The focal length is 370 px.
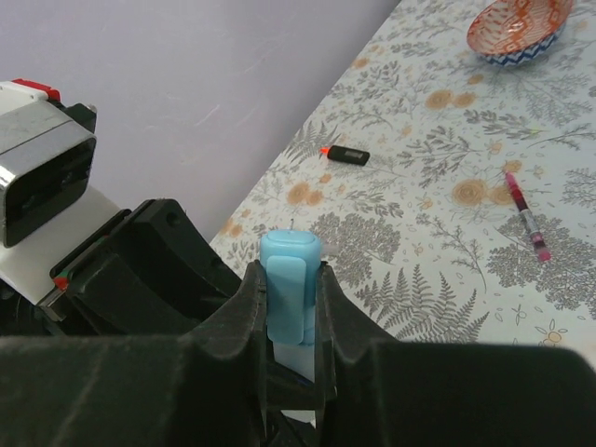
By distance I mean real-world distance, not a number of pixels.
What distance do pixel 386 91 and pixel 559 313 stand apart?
0.437 metres

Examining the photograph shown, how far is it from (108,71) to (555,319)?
2.110ft

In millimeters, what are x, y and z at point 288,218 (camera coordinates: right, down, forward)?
(-17, -15, 615)

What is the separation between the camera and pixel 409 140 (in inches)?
21.43

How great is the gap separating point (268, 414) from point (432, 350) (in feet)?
1.593

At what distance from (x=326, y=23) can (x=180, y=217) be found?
2.174 ft

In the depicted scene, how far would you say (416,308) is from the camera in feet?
1.364

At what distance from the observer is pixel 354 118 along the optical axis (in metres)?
0.641

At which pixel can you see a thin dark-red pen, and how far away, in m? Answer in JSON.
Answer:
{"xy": [526, 216], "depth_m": 0.386}

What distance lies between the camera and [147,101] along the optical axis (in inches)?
23.04

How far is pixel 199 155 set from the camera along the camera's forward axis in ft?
2.198

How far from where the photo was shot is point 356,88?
2.242ft

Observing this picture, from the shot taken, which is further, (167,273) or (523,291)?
(523,291)

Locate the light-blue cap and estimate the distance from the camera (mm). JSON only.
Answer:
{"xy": [291, 279], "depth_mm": 134}

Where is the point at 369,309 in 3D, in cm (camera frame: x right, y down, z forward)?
(8.7, 10.1, 45.0)

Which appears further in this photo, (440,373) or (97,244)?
(97,244)

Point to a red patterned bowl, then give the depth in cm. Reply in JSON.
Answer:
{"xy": [517, 23], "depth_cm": 50.4}

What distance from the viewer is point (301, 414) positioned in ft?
0.633

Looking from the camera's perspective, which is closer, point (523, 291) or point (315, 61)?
point (523, 291)

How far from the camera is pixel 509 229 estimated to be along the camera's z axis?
0.398 meters
